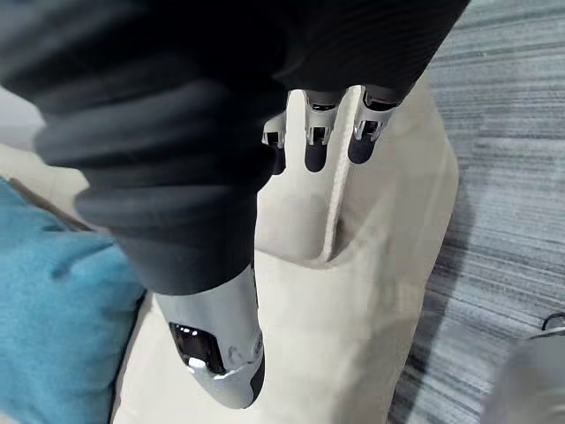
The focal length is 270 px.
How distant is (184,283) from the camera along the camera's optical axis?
0.209 ft

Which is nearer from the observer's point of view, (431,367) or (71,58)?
(71,58)

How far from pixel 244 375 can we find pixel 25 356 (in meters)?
0.541

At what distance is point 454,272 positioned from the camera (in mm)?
528

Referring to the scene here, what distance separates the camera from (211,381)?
78mm

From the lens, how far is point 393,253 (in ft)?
1.071

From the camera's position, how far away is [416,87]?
0.328 metres

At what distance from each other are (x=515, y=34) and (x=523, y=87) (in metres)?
0.118

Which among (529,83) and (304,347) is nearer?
(304,347)

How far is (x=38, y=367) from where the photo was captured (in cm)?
42.2

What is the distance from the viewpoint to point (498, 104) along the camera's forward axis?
0.521m

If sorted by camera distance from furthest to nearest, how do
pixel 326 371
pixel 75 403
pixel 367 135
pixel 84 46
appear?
pixel 75 403 → pixel 326 371 → pixel 367 135 → pixel 84 46

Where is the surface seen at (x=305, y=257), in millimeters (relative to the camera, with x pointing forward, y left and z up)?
(287, -32, -38)

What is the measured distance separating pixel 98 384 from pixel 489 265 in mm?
724

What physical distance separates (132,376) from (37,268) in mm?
229

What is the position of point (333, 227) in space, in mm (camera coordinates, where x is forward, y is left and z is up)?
(269, -59, -5)

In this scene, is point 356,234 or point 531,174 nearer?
point 356,234

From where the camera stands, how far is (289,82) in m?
0.064

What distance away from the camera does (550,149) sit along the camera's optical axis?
1.539ft

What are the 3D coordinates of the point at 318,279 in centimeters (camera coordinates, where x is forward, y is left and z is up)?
(28.7, -4.6, -6.2)

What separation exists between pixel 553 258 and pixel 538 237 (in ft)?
0.134

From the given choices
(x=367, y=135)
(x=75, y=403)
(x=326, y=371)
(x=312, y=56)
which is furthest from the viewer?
(x=75, y=403)

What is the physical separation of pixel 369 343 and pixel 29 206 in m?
0.631
